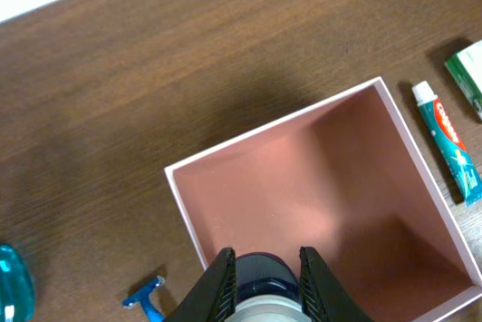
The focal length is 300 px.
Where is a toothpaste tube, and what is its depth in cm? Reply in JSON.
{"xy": [448, 141], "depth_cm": 31.8}
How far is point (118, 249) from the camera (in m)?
0.302
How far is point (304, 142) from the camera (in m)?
0.327
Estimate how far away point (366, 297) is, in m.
0.305
